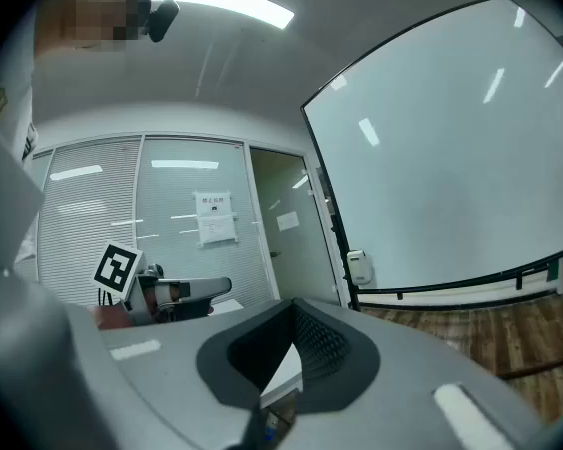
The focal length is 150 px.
> What's the camera depth reading for the box at (360, 267)?
0.45 metres.
> Looking at this photo, what's the depth of the spot at pixel (309, 277)?
1.84 metres.
> camera to the spot at pixel (204, 157) distance pls
1.42 metres.
> Which object, the spot at pixel (162, 150) or the spot at pixel (324, 212), has more distance to the camera?
The spot at pixel (324, 212).
> Could you estimate how far the spot at pixel (240, 180) is from the camera?
1.58 metres.
> In three-dimensional space, how far apart are the box at (360, 267) and the spot at pixel (416, 196)?
0.28 metres.
> depth of the spot at pixel (265, 249)
1.52 metres.
> what depth is the spot at pixel (416, 196) at
0.35 metres.
